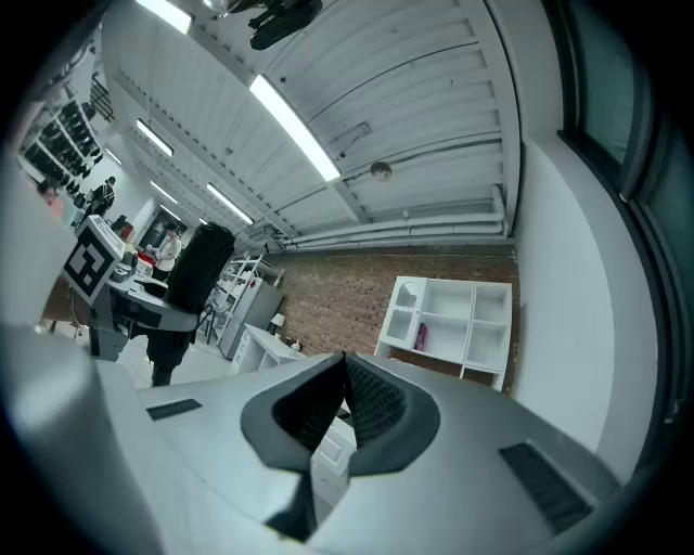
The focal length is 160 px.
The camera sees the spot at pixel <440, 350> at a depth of 4.0 ft.
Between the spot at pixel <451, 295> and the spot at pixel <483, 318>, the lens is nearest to the spot at pixel <483, 318>.
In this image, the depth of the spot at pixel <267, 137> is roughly 5.1 ft.
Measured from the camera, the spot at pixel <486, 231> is 4.1 ft away.
